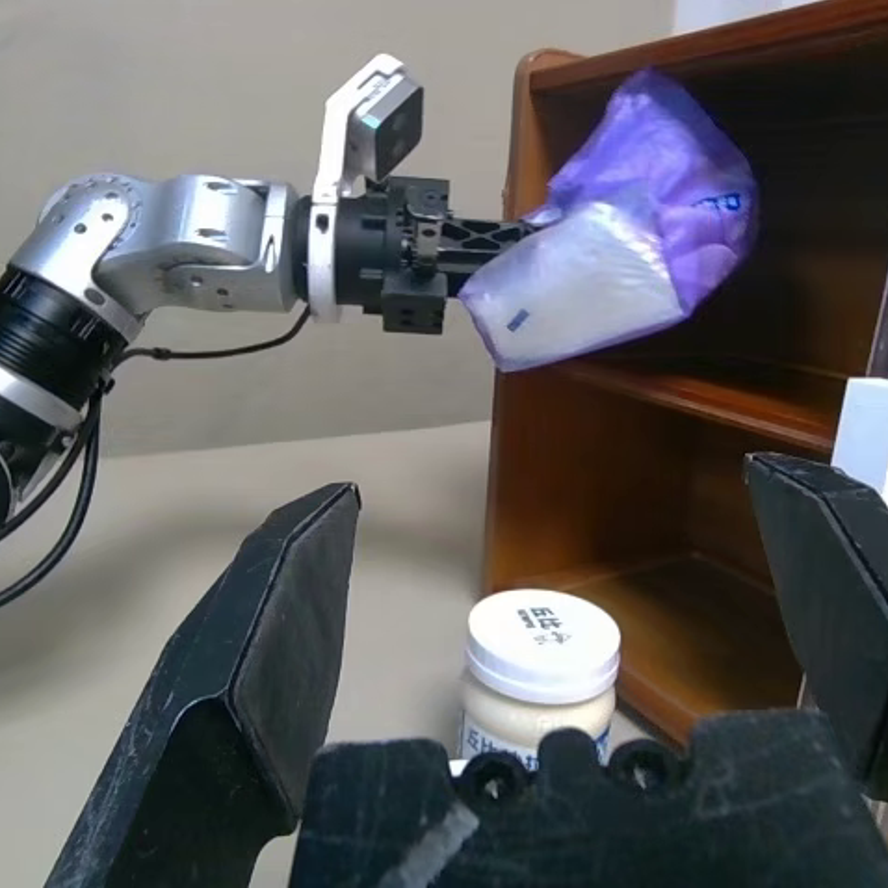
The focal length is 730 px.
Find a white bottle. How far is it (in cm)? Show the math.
Pixel: (541, 647)
Opposite edges: (467, 673), (612, 685)
Size in the image = √((612 − 467)² + (685 − 673)²) = 145 px
Physical size ≈ 4.9 cm
Distance = focal length × physical size ÷ size in the image = 730 × 4.9 ÷ 145 = 24.7 cm
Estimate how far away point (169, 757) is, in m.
0.06
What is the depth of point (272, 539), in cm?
8.5
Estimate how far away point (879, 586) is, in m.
0.07
